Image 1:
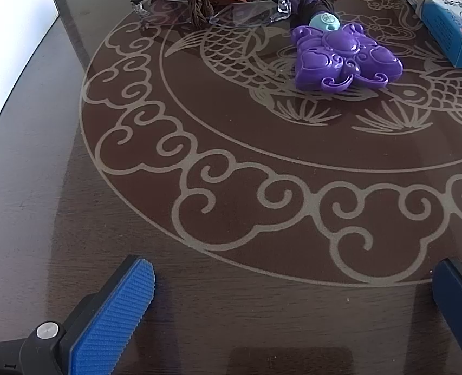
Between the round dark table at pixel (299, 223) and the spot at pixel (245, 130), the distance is 1.9 inches.
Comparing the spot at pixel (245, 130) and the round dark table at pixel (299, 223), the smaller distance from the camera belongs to the round dark table at pixel (299, 223).
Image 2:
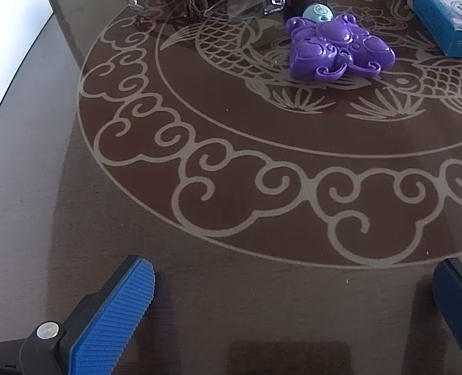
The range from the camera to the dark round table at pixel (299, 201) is 4.7 inches.
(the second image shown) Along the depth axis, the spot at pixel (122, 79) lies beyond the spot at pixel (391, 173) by 2.2 inches.
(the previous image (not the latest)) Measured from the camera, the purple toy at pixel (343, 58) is 5.4 inches away.
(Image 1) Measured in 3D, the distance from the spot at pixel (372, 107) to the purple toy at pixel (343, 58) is 1.0 inches.
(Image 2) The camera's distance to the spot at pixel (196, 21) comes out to 7.7 inches.
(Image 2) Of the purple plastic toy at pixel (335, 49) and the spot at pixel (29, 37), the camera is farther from the spot at pixel (29, 37).
